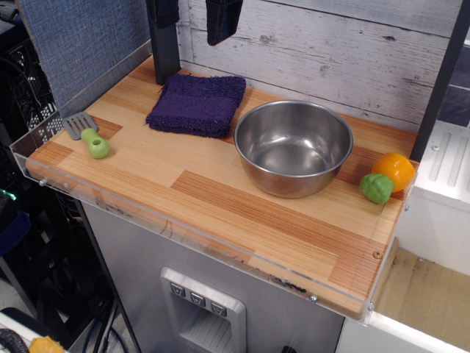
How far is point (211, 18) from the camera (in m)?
0.320
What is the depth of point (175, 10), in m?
0.368
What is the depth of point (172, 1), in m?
0.361
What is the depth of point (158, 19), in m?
0.355
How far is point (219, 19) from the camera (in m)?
0.316
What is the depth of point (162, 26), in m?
0.362
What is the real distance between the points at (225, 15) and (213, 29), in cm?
1.6
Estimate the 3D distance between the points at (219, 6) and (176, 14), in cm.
7.4
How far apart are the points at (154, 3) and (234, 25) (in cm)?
6.5
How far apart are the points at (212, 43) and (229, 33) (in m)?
0.019
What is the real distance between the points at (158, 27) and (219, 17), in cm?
6.7
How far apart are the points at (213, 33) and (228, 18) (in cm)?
1.9
